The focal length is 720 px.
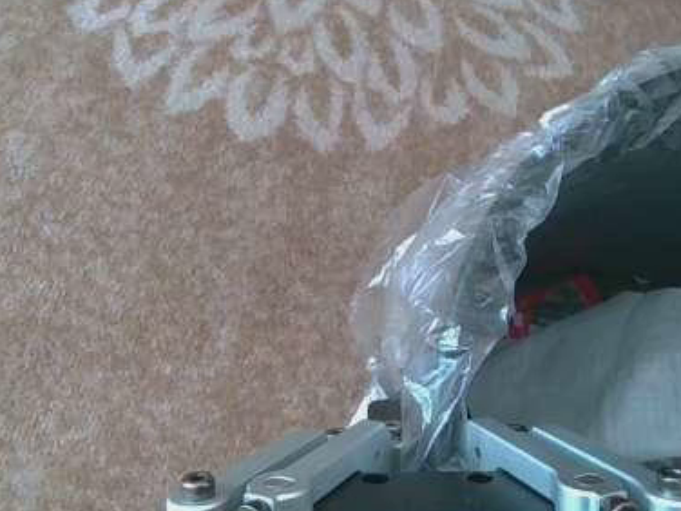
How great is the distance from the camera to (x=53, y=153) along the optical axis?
1.470ft

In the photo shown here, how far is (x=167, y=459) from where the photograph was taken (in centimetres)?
39.3

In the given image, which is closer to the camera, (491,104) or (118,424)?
(118,424)

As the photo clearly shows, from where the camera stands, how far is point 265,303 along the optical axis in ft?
1.412

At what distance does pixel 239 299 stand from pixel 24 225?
134 millimetres

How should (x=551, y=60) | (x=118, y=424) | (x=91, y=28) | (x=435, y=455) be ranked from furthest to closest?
(x=551, y=60) → (x=91, y=28) → (x=118, y=424) → (x=435, y=455)

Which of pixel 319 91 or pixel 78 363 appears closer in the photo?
pixel 78 363

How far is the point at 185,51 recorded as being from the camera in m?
0.485

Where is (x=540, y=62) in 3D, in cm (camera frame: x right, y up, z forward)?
(14.8, 14.2, 51.8)

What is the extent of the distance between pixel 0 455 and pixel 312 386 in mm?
169

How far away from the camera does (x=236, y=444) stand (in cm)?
40.0

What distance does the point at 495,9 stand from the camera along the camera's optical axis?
530 mm

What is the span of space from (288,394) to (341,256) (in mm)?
91

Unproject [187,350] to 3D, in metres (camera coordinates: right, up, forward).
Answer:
(-0.087, -0.055, 0.415)

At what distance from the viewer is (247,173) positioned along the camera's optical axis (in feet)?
1.505

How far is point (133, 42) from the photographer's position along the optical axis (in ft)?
1.583

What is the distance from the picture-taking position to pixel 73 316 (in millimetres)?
415

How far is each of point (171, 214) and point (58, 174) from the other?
73mm

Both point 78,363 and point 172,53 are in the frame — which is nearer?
point 78,363

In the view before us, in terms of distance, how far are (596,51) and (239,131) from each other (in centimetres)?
27.6

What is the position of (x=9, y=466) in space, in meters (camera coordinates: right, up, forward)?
(-0.173, -0.111, 0.383)

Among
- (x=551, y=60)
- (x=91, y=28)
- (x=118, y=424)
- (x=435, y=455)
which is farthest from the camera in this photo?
(x=551, y=60)

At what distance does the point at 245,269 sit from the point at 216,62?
0.489 feet
